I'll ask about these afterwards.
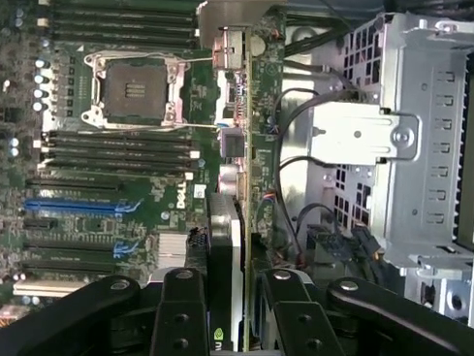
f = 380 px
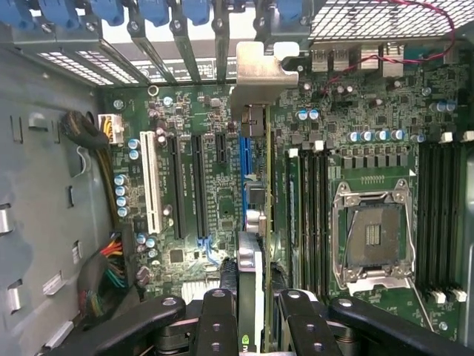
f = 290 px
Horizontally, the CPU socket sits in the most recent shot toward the right.
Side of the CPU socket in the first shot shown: left.
